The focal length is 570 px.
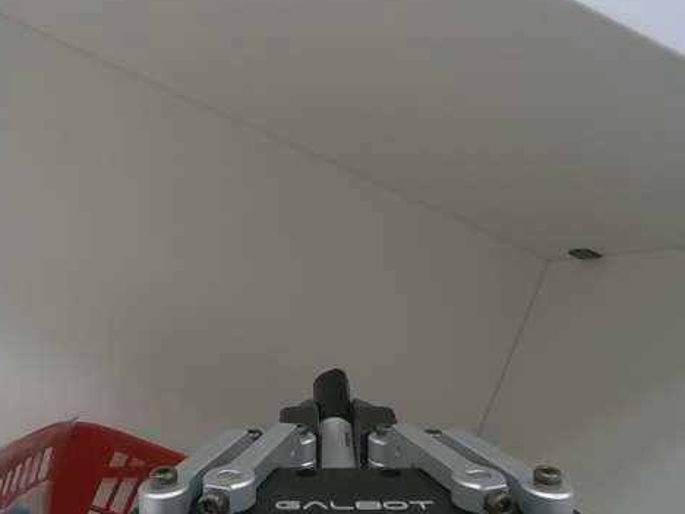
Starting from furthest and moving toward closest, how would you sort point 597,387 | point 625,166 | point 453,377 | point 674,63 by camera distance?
1. point 453,377
2. point 597,387
3. point 625,166
4. point 674,63

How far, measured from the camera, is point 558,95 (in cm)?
19.7

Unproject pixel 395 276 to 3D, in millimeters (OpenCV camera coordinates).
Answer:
(35, 13, 386)

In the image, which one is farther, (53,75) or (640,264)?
(53,75)

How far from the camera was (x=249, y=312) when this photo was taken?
36.8 cm

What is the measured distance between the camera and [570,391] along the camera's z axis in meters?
0.32

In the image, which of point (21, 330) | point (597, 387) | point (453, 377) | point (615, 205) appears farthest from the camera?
point (453, 377)

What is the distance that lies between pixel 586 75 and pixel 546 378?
0.695 feet

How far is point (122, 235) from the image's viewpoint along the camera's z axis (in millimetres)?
357

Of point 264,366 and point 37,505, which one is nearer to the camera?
point 37,505

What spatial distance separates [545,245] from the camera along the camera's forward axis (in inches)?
14.52

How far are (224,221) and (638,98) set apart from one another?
252mm

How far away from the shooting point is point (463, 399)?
0.39 m

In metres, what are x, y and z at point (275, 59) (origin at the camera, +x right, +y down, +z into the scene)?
(-0.030, -0.088, 0.257)

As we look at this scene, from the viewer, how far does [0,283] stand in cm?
34.3

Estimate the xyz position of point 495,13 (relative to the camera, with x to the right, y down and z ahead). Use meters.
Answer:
(0.043, -0.069, 0.168)

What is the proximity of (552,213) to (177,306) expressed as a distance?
0.747 feet

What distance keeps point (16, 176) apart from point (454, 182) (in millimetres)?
267

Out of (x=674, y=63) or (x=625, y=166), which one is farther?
(x=625, y=166)

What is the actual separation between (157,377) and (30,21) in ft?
0.76

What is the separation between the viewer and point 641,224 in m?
0.27

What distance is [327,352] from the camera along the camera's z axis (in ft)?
1.23

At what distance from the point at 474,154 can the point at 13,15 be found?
0.29 metres
